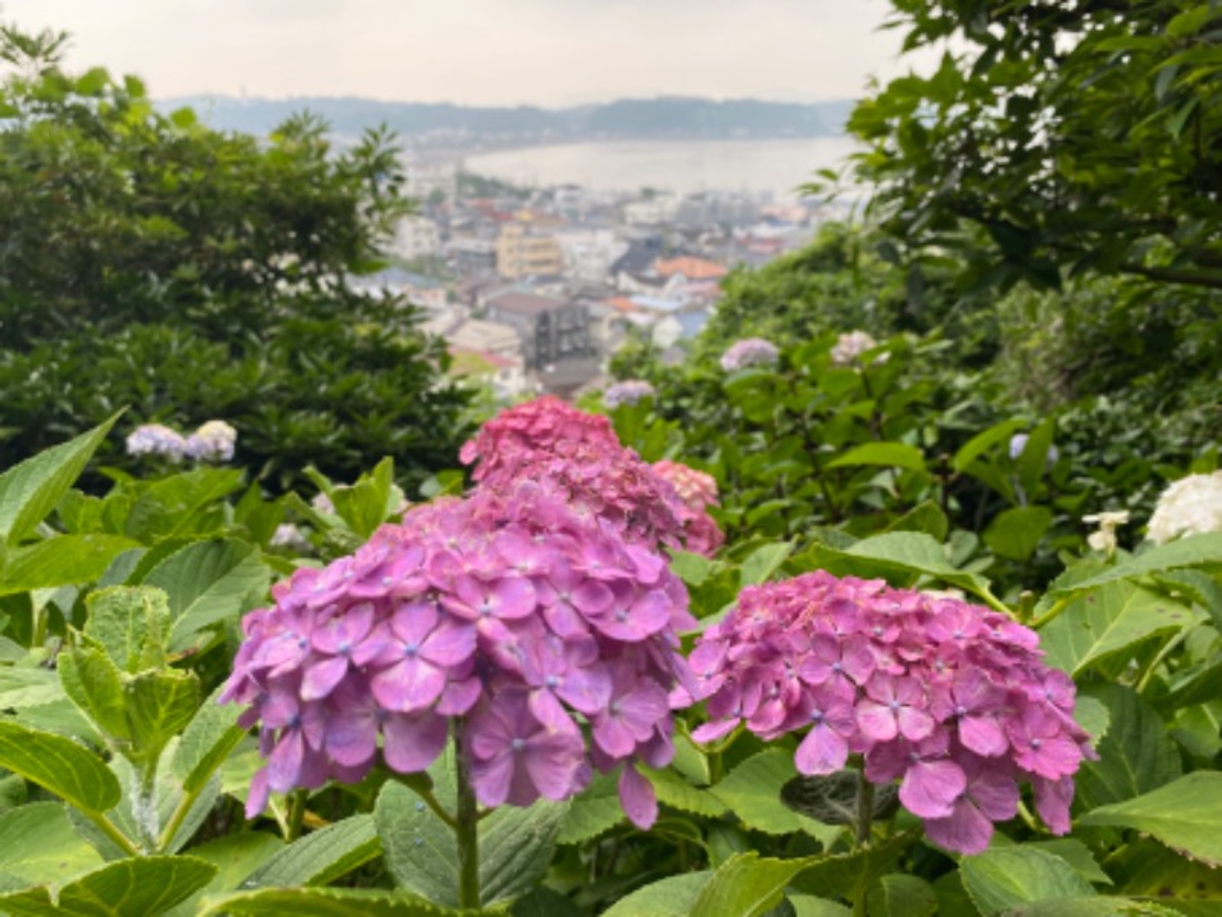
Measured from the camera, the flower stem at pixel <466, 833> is 64.9 centimeters away.
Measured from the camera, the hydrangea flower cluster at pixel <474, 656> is 64.3 centimeters away.
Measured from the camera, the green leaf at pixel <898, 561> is 70.3 centimeters away.
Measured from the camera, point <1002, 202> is 86.9 centimeters away.
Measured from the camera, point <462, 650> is 64.1 centimeters away.
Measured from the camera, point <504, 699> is 64.2 centimeters away.
